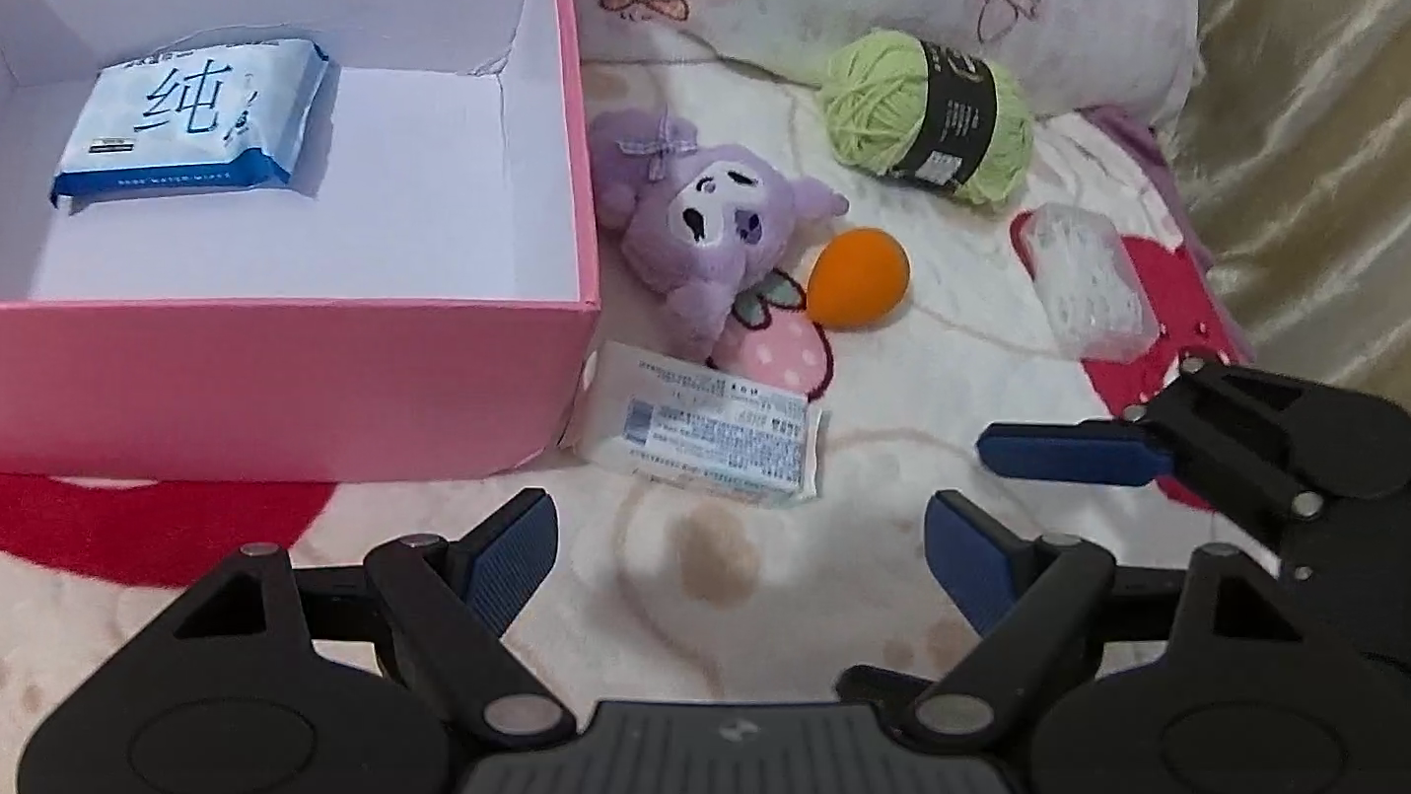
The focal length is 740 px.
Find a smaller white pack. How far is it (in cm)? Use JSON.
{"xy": [657, 417], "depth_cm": 25.1}
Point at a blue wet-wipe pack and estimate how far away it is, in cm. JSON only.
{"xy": [208, 114], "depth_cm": 23.9}
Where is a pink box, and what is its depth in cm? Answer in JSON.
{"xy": [393, 315], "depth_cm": 14.2}
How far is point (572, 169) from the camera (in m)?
0.18
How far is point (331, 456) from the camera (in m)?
0.20
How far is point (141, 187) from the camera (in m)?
0.23
